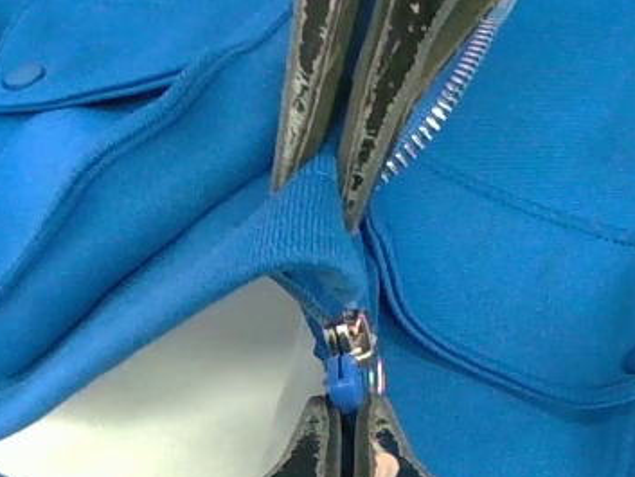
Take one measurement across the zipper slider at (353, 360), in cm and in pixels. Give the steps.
Physical size ≈ 1.8 cm
Endpoints: (352, 310), (356, 411)
Apparent size = √((356 - 352)² + (411 - 310)²) = 101 px
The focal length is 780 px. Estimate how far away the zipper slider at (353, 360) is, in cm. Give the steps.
Depth = focal length × physical size / apparent size = 780 × 1.8 / 101 = 13.9 cm
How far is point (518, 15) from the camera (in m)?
0.329
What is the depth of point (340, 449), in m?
0.120
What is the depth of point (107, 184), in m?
0.202
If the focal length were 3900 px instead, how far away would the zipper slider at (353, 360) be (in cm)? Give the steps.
Depth = focal length × physical size / apparent size = 3900 × 1.8 / 101 = 69.5 cm
